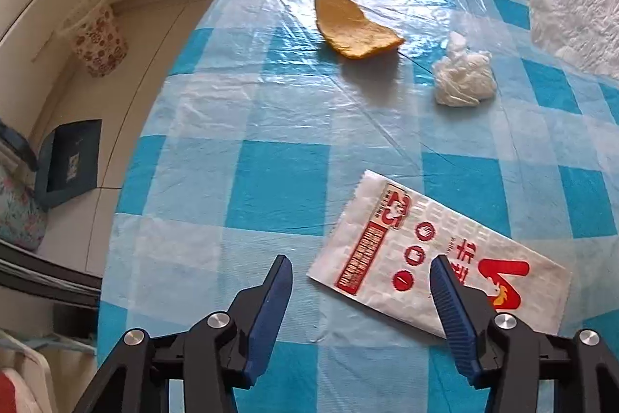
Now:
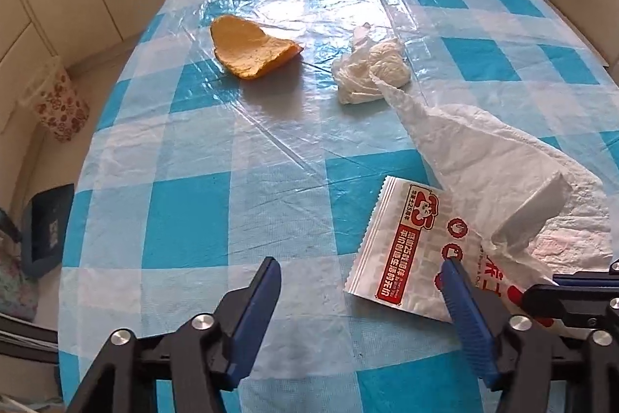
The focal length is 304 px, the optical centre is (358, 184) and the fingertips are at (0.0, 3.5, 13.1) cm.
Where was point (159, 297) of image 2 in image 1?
[242, 257]
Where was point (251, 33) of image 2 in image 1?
[351, 12]
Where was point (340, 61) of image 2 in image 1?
[441, 63]
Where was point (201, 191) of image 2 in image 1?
[298, 158]
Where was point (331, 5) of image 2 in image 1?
[424, 1]
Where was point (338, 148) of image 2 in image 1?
[433, 144]
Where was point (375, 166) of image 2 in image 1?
[463, 167]
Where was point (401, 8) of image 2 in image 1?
[487, 20]
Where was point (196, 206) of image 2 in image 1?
[292, 172]
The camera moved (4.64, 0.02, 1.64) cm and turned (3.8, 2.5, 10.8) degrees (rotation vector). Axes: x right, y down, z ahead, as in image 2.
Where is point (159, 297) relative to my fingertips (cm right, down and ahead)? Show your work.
Match in image 1: (242, 257)
Lens distortion: too large to triangulate
Depth ≈ 12.6 cm
Right of the camera ≈ -10.5 cm
Down from the camera ≈ 5.9 cm
Offset = (right, down, depth) - fingertips = (-10.5, 5.9, 12.6) - (0.0, 3.5, 13.1) = (-10.5, 2.4, -0.5) cm
Would closing now pinch that exact spot? no
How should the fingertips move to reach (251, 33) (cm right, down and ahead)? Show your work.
Match in image 1: (351, 12)
Lens distortion: too large to triangulate
Depth ≈ 21.1 cm
Right of the camera ≈ -8.6 cm
Down from the camera ≈ -12.1 cm
Offset = (right, down, depth) - fingertips = (-8.6, -12.1, 21.1) - (0.0, 3.5, 13.1) = (-8.6, -15.6, 8.0) cm
Would closing now pinch that exact spot? no
